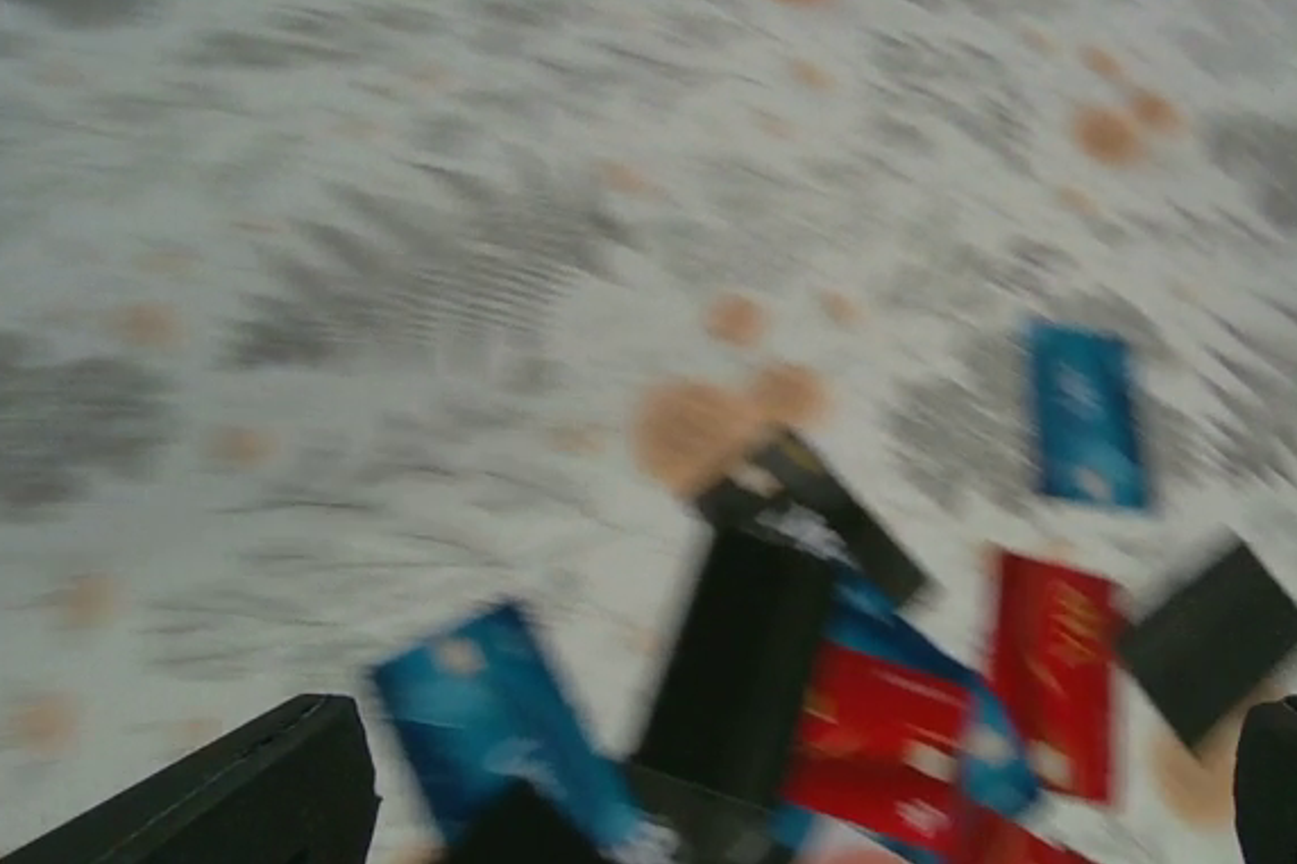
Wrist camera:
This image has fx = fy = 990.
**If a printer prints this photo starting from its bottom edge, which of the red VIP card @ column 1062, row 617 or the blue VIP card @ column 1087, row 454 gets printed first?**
The red VIP card.

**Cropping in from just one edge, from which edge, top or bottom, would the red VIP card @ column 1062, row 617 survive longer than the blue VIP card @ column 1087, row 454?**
Top.

